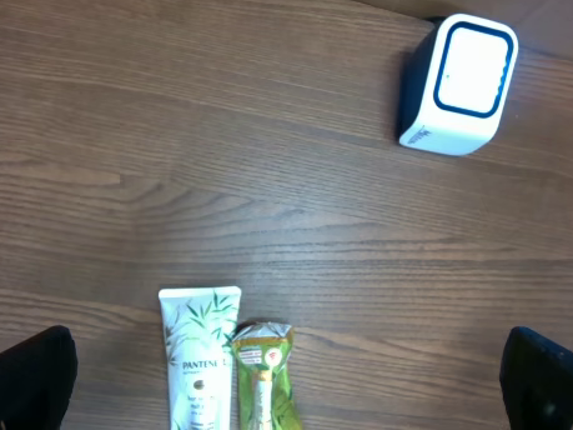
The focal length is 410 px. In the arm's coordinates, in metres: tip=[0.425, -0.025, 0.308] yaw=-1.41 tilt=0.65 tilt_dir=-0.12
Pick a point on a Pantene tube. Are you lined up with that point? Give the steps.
Pantene tube: at (197, 309)
Going straight down, the gripper lands at: (213, 290)
Offset right in the image ≈ -0.014 m
Offset up in the image ≈ -0.017 m
Image right, in the arm's axes = (cos(yaw), sin(yaw)) = (cos(-1.41), sin(-1.41)) = (0.160, -0.987)
Image up, in the arm's axes = (-sin(yaw), cos(yaw)) = (0.987, 0.160)
Move = offset right × image right + offset up × image up = -0.014 × (0.160, -0.987) + (-0.017) × (0.987, 0.160) = (-0.019, 0.011) m
Goal = tip + move = (0.425, -0.025) + (-0.019, 0.011) = (0.406, -0.014) m
Distance to move = √((-0.019)² + 0.011²) = 0.022 m
Lined up (within 0.02 m)? 0.022 ≥ 0.02, so no
